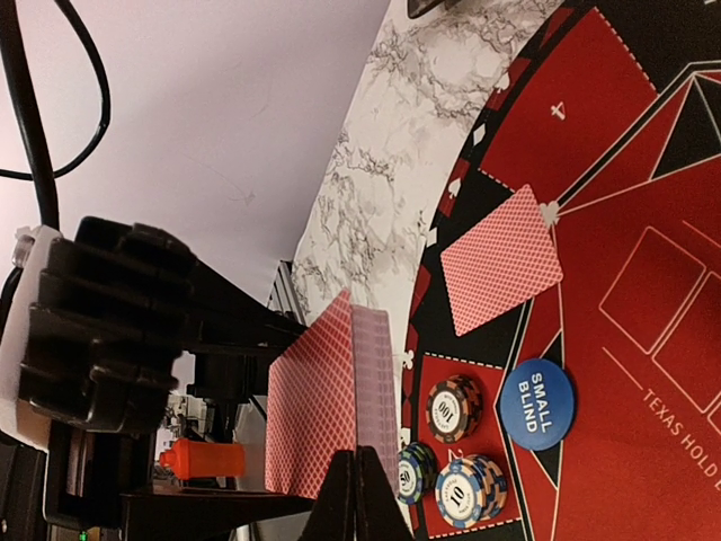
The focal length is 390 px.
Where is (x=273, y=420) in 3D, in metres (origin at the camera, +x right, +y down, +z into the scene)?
(-0.034, 0.066, 0.157)

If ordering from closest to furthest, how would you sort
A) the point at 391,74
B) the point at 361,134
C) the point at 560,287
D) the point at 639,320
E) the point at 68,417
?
the point at 68,417 < the point at 639,320 < the point at 560,287 < the point at 391,74 < the point at 361,134

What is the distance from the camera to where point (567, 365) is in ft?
0.554

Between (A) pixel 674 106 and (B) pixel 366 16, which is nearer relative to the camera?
(A) pixel 674 106

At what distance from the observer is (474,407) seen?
212 mm

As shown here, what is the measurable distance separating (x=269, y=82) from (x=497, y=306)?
43.7 centimetres

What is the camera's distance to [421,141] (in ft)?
1.061

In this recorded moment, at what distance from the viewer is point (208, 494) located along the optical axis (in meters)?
0.109

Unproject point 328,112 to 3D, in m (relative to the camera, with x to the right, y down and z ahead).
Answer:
(-0.033, -0.226, 0.536)

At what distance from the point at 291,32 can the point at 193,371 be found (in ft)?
1.464

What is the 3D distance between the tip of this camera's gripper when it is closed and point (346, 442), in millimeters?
9

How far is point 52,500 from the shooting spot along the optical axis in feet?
0.258

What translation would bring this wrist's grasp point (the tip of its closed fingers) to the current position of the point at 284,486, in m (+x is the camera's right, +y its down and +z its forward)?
(-0.027, 0.033, 0.039)

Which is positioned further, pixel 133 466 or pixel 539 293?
pixel 539 293

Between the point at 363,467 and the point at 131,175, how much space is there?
22.82 inches

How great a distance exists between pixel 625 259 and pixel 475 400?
0.118 m

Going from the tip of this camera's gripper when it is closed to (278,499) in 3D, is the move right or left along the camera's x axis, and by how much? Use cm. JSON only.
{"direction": "left", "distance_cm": 2.7}

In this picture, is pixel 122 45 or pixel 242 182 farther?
pixel 242 182

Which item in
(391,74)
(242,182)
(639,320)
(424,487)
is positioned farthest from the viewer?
(242,182)

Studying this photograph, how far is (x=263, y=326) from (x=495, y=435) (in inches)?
5.80

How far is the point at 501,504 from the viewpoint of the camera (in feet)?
0.590

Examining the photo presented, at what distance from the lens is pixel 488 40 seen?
0.832 feet

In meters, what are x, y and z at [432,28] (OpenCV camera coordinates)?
(0.080, -0.235, 0.329)

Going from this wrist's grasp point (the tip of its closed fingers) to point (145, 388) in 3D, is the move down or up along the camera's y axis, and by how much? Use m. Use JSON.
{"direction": "up", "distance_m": 0.035}

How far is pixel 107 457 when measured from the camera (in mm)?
102

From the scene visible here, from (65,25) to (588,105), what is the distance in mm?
589

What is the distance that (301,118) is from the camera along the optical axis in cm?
53.4
